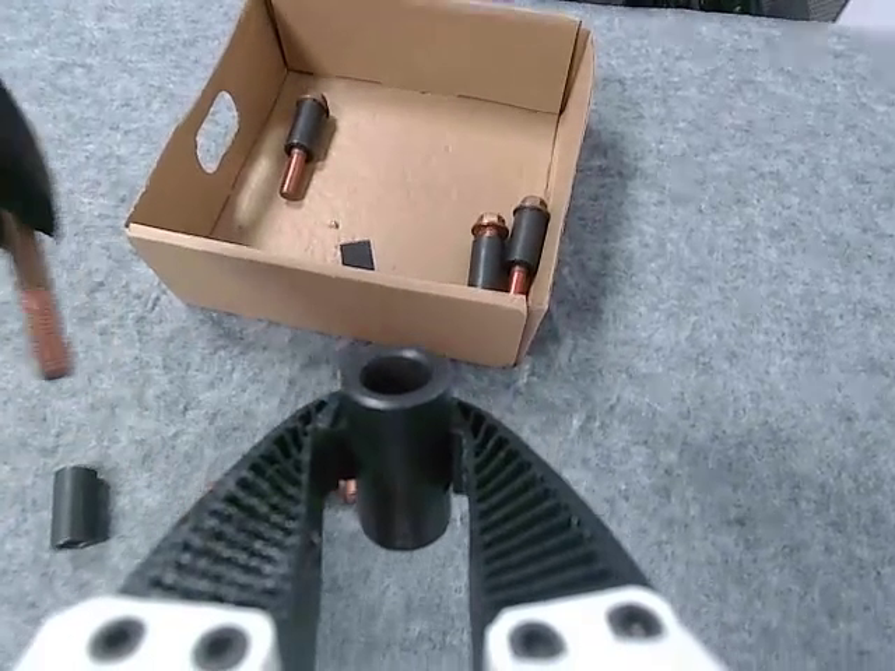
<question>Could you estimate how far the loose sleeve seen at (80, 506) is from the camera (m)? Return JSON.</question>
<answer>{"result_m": 0.284}</answer>
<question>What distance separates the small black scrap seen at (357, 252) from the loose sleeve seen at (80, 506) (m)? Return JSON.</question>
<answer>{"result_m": 0.180}</answer>
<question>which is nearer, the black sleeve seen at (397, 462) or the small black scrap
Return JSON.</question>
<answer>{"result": "black sleeve"}</answer>
